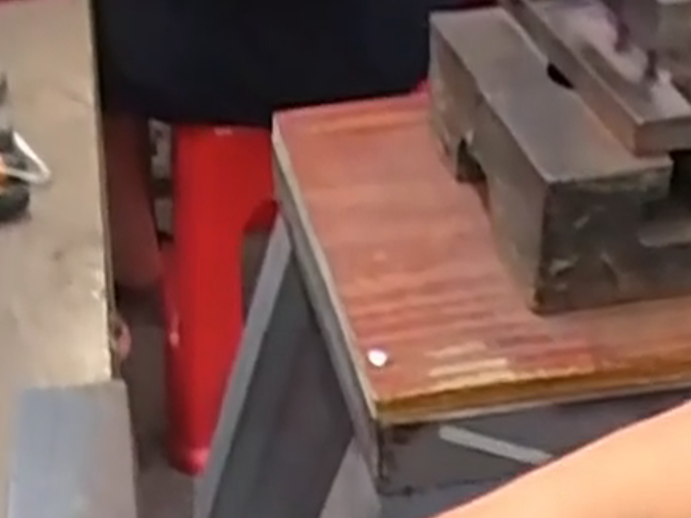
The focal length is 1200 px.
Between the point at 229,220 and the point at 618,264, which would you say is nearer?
the point at 618,264

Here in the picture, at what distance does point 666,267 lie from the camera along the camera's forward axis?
61.9 cm

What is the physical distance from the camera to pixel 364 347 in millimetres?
597

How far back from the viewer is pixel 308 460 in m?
0.945

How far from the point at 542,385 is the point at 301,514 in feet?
1.393

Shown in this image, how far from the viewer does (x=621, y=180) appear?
0.586 meters

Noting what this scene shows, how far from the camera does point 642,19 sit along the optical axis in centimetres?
62.0

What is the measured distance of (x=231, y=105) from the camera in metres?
1.292

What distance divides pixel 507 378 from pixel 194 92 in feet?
2.537

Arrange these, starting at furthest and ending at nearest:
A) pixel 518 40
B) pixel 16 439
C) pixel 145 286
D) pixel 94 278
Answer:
1. pixel 145 286
2. pixel 518 40
3. pixel 94 278
4. pixel 16 439

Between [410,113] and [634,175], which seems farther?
[410,113]

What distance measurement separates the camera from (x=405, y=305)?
0.628 metres

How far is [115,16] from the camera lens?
4.021 ft

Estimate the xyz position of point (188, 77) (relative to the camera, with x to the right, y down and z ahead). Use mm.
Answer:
(-165, -192, 1253)

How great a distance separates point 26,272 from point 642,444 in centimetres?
34.1

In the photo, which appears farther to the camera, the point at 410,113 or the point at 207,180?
the point at 207,180

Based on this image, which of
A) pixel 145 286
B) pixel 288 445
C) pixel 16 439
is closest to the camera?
pixel 16 439

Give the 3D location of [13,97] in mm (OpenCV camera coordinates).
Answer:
(-214, -104, 758)

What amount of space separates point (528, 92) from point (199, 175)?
0.822m

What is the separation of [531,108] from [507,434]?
17.0 cm

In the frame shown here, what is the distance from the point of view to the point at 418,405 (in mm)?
576

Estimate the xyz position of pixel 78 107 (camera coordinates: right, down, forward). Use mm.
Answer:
(-166, -95, 737)
